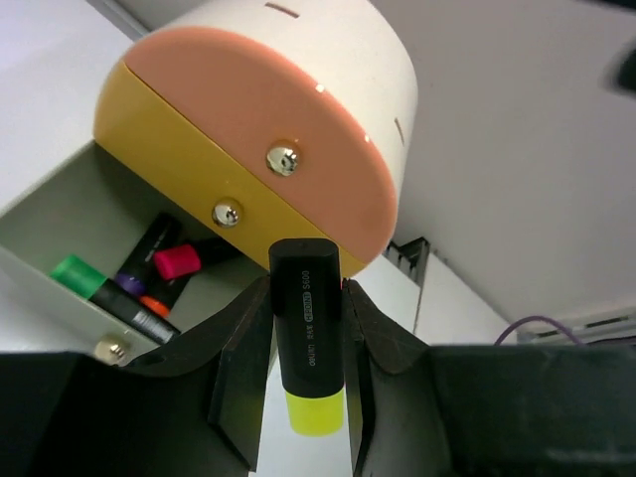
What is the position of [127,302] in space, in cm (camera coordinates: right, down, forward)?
(-15.1, 4.9, 30.1)

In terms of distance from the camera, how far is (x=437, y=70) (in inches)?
18.68

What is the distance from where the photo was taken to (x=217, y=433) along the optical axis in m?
0.066

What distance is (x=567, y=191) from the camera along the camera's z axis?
0.531 m

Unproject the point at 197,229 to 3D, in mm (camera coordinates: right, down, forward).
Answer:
(-122, -10, 382)

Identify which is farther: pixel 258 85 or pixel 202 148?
pixel 202 148

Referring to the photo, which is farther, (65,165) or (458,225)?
(458,225)

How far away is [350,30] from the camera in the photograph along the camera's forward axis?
0.278 meters

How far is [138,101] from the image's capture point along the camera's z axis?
0.248m

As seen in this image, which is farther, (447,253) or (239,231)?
(447,253)

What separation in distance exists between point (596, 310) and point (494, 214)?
0.281 m

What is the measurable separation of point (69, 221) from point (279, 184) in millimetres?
170

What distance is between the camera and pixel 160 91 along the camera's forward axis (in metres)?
0.240

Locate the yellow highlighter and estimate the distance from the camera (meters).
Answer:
(308, 347), 0.138 meters

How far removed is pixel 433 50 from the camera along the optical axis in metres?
0.459

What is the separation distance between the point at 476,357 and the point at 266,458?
40.2cm

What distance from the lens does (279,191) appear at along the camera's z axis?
270 mm

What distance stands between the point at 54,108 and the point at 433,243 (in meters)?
0.576
